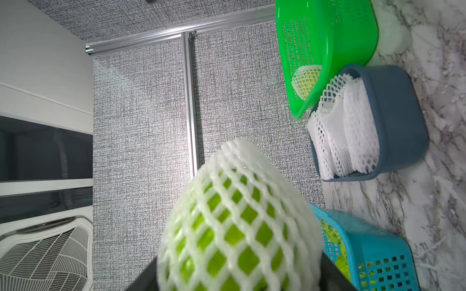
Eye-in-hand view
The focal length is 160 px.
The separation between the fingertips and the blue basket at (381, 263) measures 10.2 in.
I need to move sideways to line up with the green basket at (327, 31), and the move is 4.9 in right.
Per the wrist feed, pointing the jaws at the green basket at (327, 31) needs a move up.
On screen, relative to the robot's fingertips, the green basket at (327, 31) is higher.
